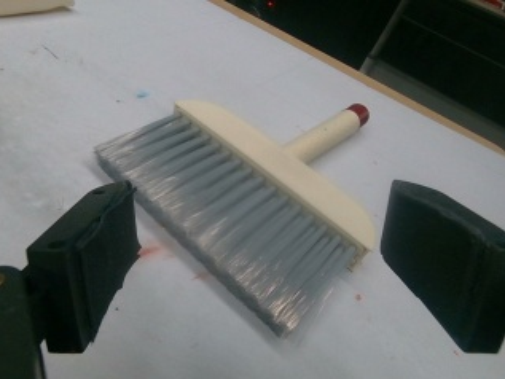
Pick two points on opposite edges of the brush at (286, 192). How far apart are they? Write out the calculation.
True size ≈ 15.4 cm
Opposite edges: (190, 100), (357, 261)
Size in the image = √((357 - 190)² + (261 - 100)²) = 232 px
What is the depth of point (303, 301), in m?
0.169
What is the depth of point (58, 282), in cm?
6.7
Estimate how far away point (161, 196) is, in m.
0.191
